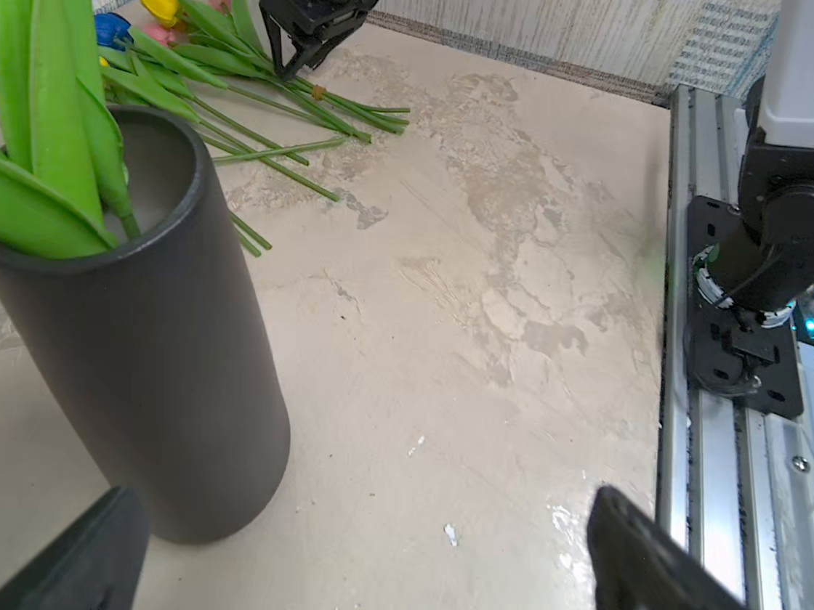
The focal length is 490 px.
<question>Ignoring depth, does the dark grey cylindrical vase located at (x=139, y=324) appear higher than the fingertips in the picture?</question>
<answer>Yes</answer>
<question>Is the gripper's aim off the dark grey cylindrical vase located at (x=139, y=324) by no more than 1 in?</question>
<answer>No</answer>
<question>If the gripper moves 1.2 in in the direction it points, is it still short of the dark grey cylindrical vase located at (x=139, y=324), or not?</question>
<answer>Yes</answer>
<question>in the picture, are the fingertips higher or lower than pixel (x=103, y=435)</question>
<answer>Lower</answer>
